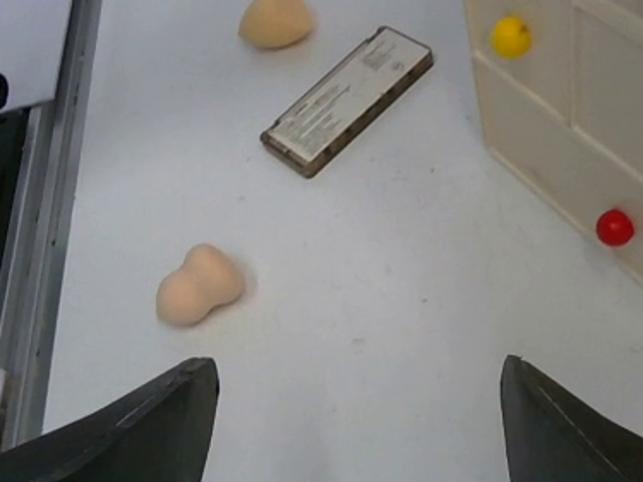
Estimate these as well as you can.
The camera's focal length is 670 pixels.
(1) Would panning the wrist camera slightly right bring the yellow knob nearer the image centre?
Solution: yes
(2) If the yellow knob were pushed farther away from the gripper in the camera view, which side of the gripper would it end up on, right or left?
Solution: right
